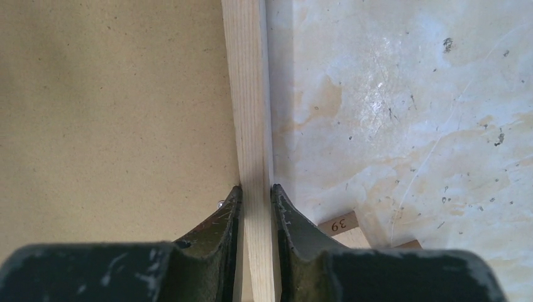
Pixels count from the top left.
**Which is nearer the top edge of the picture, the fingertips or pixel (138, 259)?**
The fingertips are nearer the top of the picture than pixel (138, 259).

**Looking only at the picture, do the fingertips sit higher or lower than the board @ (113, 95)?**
The fingertips are lower in the picture.

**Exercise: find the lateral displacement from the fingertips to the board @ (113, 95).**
The horizontal offset in the image from the tool tip to the board @ (113, 95) is 2.9 in left.

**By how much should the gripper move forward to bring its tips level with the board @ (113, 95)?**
Counting only the direction the gripper points, the board @ (113, 95) is ahead of the jaw tips by 1.3 in.

